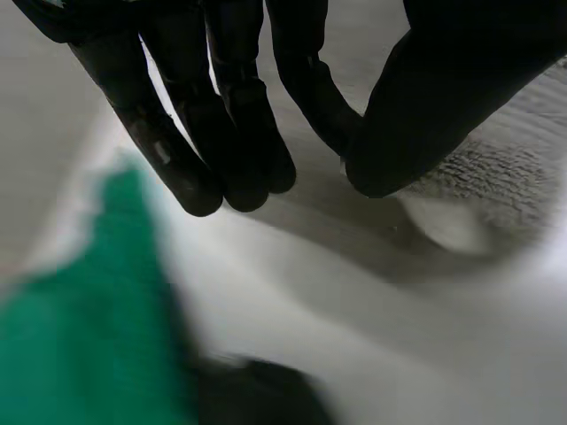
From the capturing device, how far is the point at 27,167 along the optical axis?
1.751ft

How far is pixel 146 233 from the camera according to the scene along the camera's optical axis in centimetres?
31.6

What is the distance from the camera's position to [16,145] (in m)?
0.515

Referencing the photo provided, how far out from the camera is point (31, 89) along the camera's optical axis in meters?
0.510

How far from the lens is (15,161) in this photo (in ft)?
1.705

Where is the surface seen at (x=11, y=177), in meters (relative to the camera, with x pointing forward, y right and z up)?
(0.522, -0.413, 0.058)

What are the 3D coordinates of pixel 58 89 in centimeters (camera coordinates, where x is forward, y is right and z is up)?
(53.2, -35.0, 19.4)

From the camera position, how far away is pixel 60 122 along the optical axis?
21.53 inches

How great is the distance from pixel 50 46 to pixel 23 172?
0.633 feet

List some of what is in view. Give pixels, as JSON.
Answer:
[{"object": "towel", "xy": [496, 177]}]

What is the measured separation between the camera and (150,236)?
12.30 inches

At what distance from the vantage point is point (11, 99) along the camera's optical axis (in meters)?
0.496
